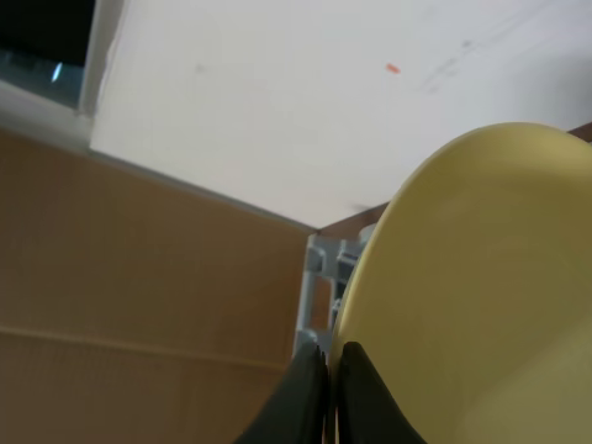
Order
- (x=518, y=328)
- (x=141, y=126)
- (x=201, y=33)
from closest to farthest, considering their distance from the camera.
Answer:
(x=518, y=328) < (x=201, y=33) < (x=141, y=126)

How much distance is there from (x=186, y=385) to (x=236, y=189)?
26.2 centimetres

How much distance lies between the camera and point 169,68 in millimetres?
359

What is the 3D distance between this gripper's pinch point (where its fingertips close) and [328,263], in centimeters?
37.4

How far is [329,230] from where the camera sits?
2.058ft

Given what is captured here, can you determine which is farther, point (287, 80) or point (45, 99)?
point (45, 99)

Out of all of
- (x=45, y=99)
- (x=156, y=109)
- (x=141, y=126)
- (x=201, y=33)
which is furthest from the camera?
(x=45, y=99)

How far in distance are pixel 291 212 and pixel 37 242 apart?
318 mm

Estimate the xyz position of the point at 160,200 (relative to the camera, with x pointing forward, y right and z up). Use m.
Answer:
(0.545, -0.178, 0.029)

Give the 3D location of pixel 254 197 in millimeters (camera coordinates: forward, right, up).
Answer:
(583, -58, 34)

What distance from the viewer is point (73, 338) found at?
18.21 inches

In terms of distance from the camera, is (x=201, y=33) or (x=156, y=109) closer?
(x=201, y=33)

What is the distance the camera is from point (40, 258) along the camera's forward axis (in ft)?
1.516

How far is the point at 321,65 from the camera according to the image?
0.324 meters

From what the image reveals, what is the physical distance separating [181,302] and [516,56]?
0.457m

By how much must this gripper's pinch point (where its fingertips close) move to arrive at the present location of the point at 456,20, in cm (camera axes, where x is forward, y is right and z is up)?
(16.8, 10.3, 17.1)

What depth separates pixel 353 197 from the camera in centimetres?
53.1

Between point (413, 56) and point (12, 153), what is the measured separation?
1.460 ft

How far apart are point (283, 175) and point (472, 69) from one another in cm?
26.6

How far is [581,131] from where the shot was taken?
0.327m

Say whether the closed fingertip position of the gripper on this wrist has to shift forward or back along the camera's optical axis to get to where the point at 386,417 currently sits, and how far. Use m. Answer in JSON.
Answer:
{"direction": "back", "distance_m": 0.033}

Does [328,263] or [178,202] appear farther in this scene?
[178,202]

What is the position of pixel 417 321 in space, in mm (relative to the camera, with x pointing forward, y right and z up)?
(127, 39, -32)

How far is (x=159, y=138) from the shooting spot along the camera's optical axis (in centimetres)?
47.0

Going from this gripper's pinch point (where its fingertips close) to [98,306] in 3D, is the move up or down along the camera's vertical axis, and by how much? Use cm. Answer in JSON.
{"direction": "down", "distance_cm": 6.4}

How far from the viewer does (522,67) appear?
0.941ft

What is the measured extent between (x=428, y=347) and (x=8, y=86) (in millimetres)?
554
